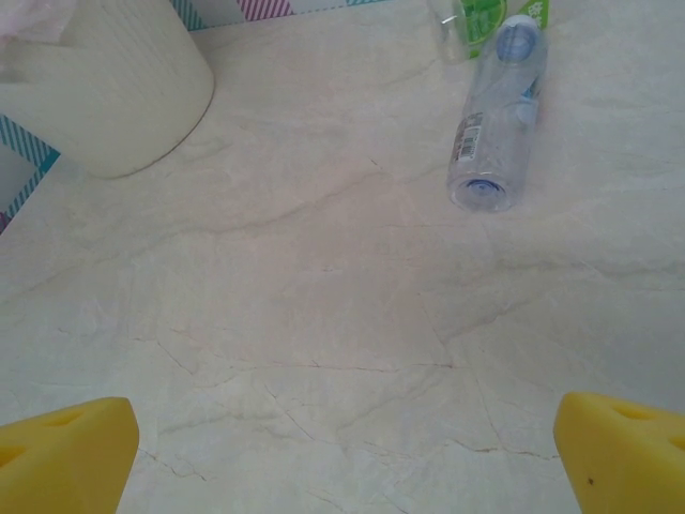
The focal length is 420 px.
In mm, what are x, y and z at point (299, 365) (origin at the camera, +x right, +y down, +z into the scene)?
(-29, 81, 318)

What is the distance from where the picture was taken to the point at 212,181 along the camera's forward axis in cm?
46.4

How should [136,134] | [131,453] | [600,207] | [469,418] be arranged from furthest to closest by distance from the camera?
[136,134] > [600,207] > [469,418] > [131,453]

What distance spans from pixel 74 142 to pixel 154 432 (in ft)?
1.129

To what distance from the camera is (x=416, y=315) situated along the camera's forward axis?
30.4cm

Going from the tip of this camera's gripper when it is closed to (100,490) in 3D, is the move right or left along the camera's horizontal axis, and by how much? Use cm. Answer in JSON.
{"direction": "left", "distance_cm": 4.8}

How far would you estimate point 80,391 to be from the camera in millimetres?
383

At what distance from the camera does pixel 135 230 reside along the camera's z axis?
18.53 inches

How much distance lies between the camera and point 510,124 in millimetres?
300

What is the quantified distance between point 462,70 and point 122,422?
1.392ft

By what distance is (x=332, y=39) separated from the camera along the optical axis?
1.702ft

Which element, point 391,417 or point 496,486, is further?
point 391,417

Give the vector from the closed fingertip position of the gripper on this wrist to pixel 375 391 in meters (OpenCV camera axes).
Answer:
(0.024, 0.056, 0.195)

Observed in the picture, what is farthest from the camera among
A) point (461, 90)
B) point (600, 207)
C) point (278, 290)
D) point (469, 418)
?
point (461, 90)

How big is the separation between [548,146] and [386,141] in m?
0.140

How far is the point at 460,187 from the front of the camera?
30.4 centimetres

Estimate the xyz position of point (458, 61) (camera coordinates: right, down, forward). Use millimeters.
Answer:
(121, -197, 418)

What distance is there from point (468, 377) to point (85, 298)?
0.395m

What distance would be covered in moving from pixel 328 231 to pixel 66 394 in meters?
0.286

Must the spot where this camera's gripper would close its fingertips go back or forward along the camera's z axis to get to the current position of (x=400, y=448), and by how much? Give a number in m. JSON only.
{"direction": "forward", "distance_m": 0.172}

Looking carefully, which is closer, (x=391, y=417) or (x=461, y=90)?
(x=391, y=417)

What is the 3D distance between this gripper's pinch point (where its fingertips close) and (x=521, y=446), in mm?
198

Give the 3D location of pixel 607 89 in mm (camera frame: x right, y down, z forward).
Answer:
(221, -138, 340)

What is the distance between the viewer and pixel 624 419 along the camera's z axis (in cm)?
7.5

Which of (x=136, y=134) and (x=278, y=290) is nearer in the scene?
(x=278, y=290)

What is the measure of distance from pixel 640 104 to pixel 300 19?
1.407 feet

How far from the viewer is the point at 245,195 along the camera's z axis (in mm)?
433
